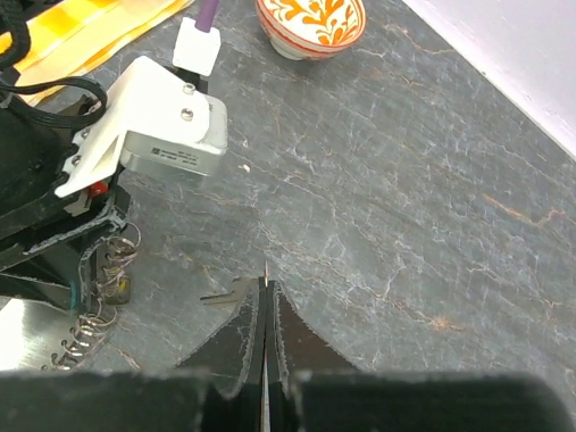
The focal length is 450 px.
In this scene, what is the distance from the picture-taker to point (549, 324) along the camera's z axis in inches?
18.34

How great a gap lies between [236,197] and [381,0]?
1.149 feet

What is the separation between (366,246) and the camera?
41.7 cm

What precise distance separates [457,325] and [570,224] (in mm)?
233

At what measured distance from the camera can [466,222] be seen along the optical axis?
18.75 inches

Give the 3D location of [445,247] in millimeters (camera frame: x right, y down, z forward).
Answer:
(159, 32, 453)

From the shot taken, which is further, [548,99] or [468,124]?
[548,99]

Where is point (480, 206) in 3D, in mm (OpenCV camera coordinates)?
(210, -10, 492)

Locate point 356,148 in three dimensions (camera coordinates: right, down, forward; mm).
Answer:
(69, -69, 458)

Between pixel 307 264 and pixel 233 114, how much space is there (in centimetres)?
15.7

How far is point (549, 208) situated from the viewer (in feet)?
1.75

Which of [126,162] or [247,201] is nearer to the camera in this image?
[126,162]

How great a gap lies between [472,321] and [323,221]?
176 millimetres

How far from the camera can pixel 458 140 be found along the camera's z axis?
20.49 inches

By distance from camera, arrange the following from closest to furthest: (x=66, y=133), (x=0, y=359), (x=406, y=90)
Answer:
(x=66, y=133) → (x=0, y=359) → (x=406, y=90)

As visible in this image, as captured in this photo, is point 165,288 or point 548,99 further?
point 548,99

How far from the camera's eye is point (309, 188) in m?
0.42

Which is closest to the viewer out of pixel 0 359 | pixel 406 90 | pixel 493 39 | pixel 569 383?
pixel 0 359

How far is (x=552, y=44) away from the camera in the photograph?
0.55 metres

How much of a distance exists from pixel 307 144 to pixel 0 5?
327 millimetres

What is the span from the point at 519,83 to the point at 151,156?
567mm

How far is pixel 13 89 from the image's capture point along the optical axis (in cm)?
19.0

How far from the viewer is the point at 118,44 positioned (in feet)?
1.30
